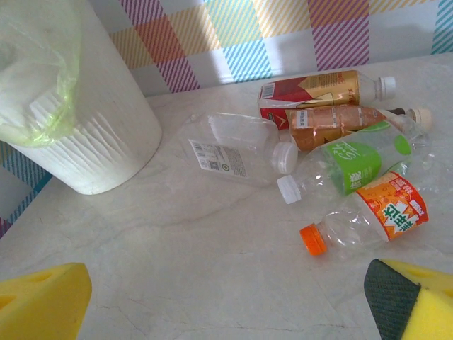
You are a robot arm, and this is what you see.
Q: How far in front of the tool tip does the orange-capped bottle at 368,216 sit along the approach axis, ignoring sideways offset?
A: 0.14 meters
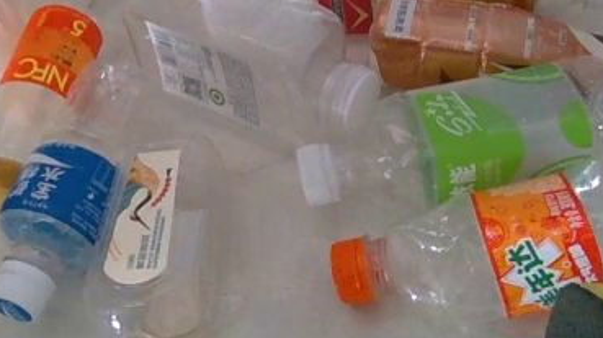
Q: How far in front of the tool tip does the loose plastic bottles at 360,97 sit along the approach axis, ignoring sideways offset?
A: 0.24 meters
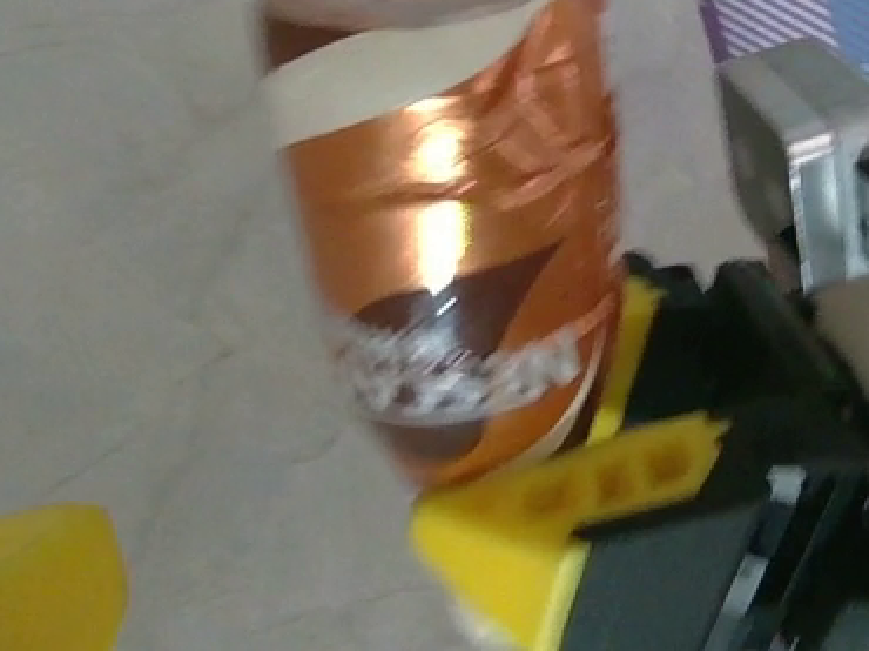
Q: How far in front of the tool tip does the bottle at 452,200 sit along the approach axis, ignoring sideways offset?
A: 0.06 meters
